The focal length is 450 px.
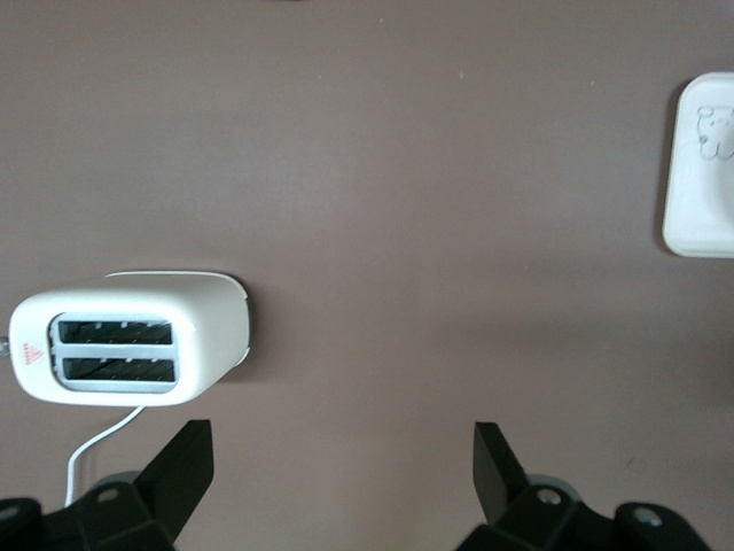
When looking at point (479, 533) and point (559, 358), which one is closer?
point (479, 533)

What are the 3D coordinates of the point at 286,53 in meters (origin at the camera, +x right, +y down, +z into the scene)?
(-0.108, -0.291, 0.566)

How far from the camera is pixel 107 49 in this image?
0.579 metres

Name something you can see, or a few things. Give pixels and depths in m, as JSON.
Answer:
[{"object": "tray", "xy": [700, 172], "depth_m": 0.553}, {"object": "toaster", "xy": [126, 350], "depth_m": 0.476}]

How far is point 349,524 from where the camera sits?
25.43 inches

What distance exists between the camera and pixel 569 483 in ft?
2.028

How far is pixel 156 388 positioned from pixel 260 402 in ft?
0.585

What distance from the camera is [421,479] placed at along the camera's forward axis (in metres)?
0.630

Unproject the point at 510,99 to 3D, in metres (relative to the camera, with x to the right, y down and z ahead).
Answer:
(0.177, -0.228, 0.558)

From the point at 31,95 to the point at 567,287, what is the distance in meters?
0.759

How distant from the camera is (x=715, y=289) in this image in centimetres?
57.3

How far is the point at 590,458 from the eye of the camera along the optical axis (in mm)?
612

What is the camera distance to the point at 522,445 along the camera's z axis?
61.5 centimetres

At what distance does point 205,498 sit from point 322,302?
0.349 m

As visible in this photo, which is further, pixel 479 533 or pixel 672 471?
pixel 672 471

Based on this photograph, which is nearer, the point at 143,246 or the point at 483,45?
the point at 483,45

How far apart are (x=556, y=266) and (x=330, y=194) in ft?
1.021

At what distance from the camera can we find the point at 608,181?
563mm
